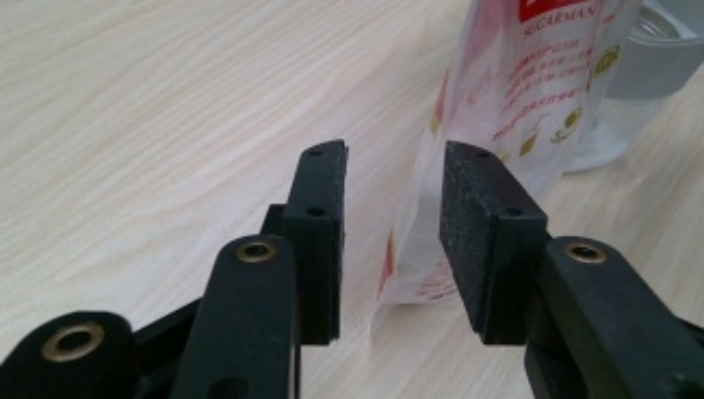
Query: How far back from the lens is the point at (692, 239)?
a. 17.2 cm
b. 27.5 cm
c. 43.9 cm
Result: b
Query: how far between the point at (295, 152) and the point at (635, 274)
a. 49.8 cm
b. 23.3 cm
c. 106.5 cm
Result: b
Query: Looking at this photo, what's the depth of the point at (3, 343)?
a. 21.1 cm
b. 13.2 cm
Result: a
